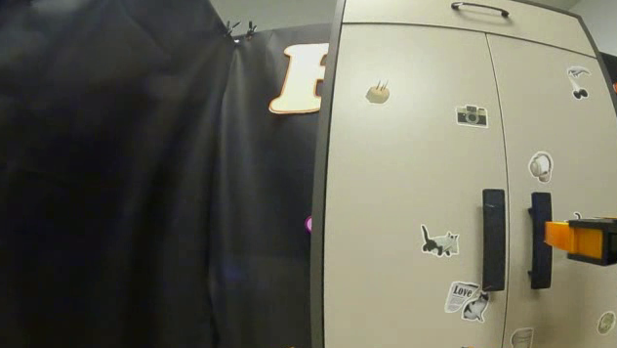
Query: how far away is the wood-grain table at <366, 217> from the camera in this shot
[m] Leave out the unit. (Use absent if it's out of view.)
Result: absent
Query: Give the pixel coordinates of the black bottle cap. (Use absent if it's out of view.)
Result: absent
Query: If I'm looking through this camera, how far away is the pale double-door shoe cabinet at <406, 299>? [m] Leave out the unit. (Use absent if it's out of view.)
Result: 0.345
